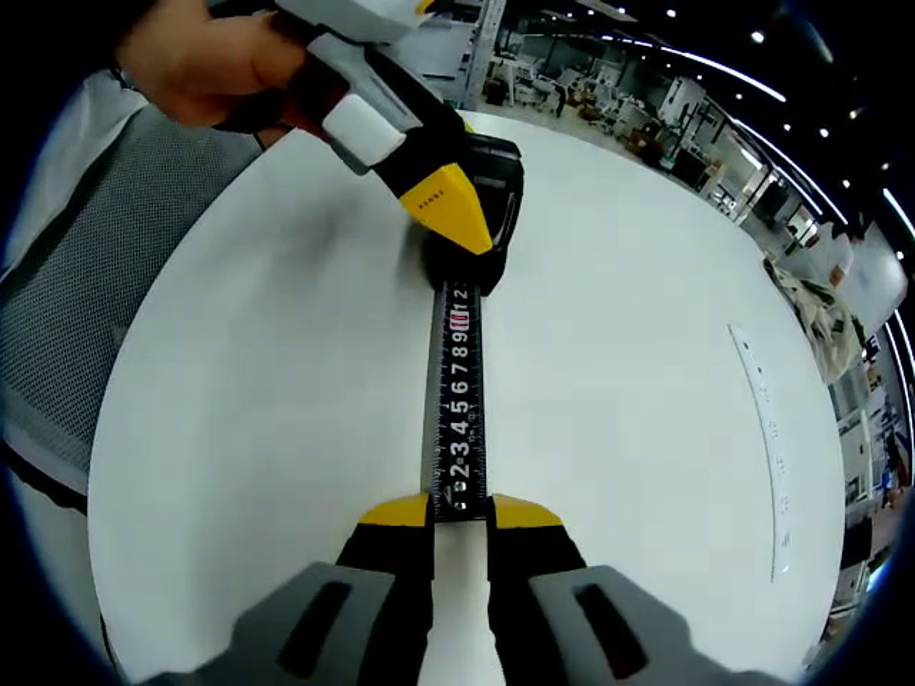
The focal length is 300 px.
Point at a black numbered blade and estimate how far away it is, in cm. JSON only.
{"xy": [459, 460], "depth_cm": 12.3}
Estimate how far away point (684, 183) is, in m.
3.03
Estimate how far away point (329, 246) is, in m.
0.19
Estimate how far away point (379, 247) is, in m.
0.20
